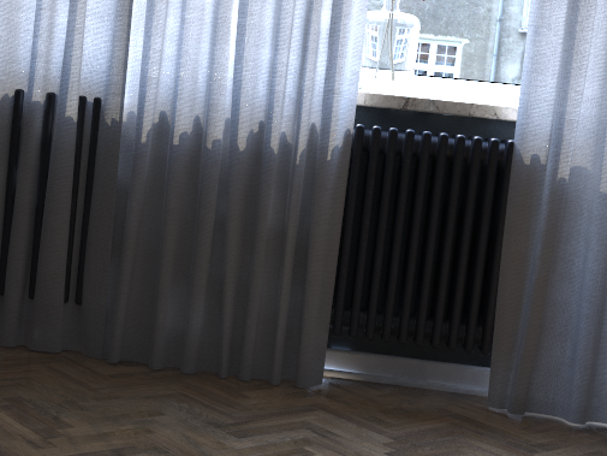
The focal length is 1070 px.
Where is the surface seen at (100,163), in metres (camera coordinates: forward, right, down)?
(2.96, -0.57, -0.18)

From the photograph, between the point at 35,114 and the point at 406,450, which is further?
the point at 35,114

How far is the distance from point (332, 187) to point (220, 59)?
0.46m

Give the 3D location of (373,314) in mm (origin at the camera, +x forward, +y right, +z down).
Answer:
(3007, 193, 241)

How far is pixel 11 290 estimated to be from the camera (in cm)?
301

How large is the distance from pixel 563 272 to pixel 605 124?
0.41 meters

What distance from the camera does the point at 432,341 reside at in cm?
302

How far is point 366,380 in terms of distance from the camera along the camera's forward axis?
316 centimetres

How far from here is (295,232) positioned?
2932 millimetres

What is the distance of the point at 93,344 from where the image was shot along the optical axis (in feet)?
9.91

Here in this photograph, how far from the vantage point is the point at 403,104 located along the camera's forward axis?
10.0ft

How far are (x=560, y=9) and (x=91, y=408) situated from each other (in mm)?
1603

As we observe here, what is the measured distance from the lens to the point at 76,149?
2987 millimetres

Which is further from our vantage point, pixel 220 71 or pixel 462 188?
pixel 462 188

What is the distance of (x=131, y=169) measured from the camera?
9.61ft

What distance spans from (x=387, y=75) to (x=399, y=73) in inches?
1.4

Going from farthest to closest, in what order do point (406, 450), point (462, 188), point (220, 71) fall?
point (462, 188) → point (220, 71) → point (406, 450)

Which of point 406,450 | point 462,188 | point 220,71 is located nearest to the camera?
point 406,450

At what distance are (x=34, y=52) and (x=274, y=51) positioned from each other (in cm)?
68

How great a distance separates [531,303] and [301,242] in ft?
2.11

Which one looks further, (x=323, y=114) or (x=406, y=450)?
(x=323, y=114)

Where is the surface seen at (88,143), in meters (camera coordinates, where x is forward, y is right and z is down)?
(3.00, -0.61, -0.24)

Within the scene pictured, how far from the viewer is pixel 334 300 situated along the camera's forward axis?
10.4 feet
